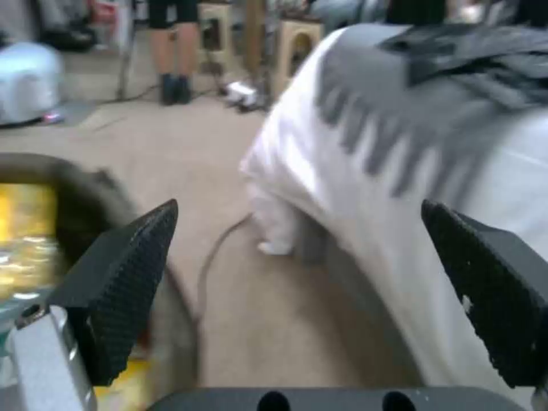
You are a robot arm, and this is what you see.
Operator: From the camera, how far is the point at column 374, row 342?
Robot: 73.1 cm.
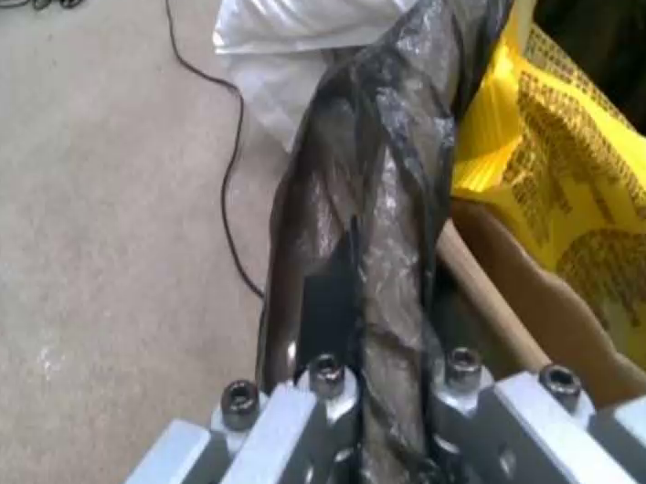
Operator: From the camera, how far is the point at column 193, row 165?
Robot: 88.6 cm.
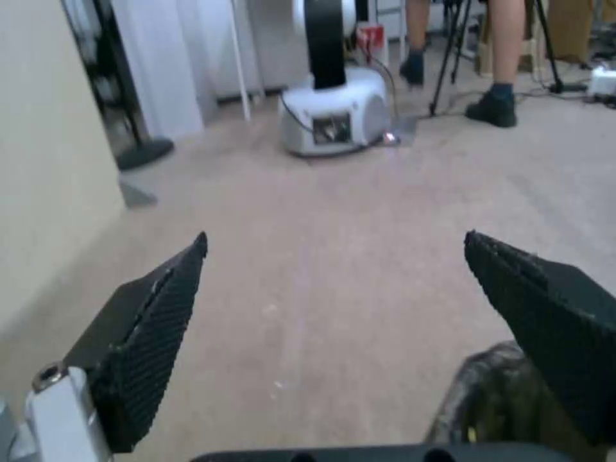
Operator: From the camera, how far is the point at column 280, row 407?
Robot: 60.1 cm.
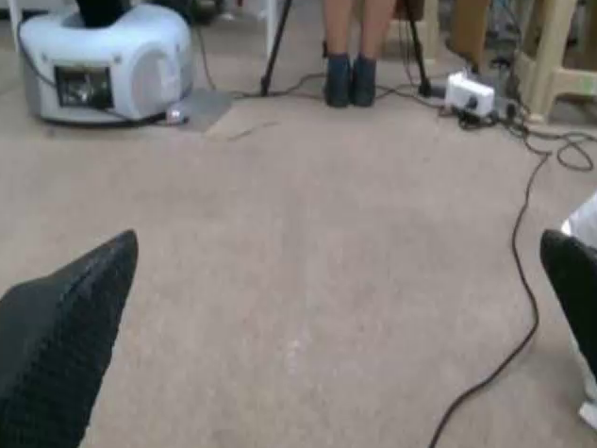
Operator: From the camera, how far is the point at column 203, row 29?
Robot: 246.6 cm.
